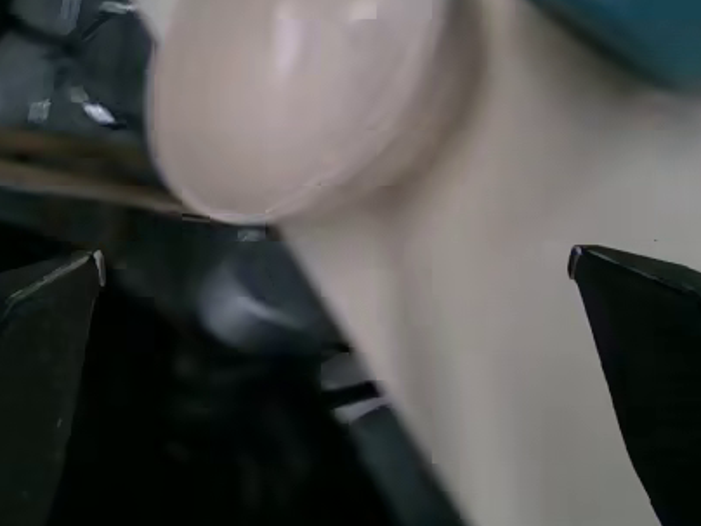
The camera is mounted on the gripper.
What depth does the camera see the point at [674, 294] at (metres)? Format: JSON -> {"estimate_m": 0.080}
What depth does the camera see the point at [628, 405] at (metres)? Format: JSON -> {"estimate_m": 0.091}
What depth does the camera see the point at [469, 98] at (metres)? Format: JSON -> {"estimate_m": 0.231}
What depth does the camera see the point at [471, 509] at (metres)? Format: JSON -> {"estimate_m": 0.225}
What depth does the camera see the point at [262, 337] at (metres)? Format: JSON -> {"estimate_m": 0.468}
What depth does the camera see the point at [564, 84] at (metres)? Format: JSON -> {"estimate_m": 0.210}
